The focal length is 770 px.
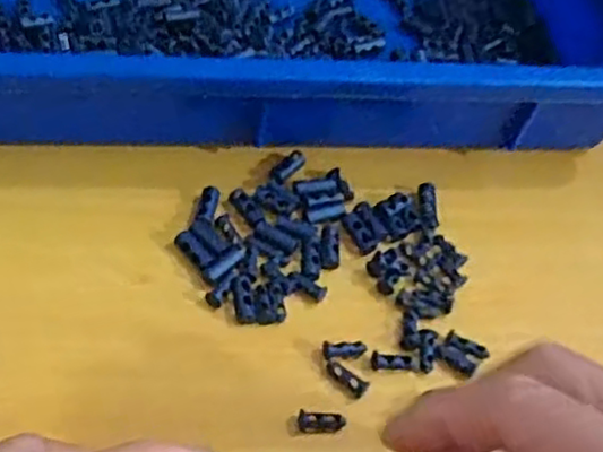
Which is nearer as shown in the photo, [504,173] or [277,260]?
[277,260]

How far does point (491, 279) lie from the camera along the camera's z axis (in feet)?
1.115

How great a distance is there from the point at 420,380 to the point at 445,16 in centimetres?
21.5

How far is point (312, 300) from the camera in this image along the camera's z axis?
0.315 meters

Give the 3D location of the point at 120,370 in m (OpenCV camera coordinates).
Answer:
(-0.067, 0.053, 0.285)

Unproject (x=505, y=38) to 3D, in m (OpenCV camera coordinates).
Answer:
(0.107, -0.100, 0.418)

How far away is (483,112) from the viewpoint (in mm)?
348

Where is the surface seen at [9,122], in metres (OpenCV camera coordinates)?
(-0.122, -0.043, 0.310)

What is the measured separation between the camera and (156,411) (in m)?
0.278

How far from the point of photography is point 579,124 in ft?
1.201

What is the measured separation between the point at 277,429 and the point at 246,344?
3.4 centimetres

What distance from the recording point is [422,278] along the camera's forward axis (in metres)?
0.330

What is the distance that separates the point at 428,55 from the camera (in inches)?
15.90

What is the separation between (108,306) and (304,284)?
3.11 inches

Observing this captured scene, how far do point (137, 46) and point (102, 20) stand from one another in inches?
1.00

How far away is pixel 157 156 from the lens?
349 mm

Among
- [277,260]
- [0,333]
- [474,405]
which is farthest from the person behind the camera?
[277,260]

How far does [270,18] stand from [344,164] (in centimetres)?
9.8

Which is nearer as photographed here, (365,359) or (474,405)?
(474,405)

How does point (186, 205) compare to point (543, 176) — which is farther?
point (543, 176)

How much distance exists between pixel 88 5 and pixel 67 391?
0.205 metres

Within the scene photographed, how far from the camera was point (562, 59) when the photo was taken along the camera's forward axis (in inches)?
16.24

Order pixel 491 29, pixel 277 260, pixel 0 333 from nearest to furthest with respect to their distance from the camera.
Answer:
pixel 0 333
pixel 277 260
pixel 491 29
